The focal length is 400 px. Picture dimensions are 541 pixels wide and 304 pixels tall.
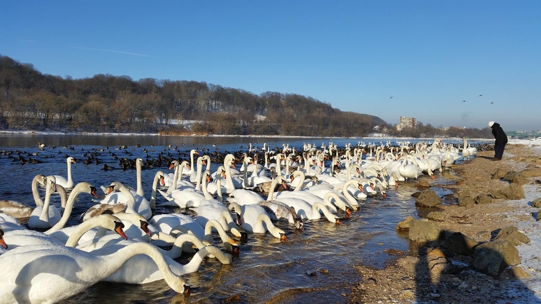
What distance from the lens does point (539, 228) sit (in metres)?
8.40

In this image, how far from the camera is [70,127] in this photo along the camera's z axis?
3024 inches

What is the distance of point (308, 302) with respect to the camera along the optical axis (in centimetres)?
591

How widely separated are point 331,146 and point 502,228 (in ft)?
125

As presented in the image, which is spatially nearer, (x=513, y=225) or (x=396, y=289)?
(x=396, y=289)

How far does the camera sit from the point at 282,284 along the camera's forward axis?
6590mm

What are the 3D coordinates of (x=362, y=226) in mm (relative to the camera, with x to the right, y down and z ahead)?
(2417, 1956, 10547)

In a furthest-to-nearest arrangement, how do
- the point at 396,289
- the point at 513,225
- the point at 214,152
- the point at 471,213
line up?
1. the point at 214,152
2. the point at 471,213
3. the point at 513,225
4. the point at 396,289

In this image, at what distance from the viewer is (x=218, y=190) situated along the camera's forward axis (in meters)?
13.0

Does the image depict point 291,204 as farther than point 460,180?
No

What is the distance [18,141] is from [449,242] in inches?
1915

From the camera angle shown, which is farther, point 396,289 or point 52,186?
point 52,186

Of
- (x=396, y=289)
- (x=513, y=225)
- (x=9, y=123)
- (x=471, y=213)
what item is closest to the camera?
(x=396, y=289)

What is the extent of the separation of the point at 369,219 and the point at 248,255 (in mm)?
4740

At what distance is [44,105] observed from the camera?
72.9 metres

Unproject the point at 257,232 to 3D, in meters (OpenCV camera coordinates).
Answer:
(-0.30, 1.93, 9.62)

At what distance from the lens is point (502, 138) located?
963 inches

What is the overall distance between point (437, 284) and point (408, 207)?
739cm

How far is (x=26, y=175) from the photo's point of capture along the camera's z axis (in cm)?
1850

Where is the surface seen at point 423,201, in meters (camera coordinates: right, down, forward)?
(5.00, 1.62, 13.16)

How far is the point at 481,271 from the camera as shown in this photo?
252 inches

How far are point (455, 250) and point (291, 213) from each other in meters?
4.20

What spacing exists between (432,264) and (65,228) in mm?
6587
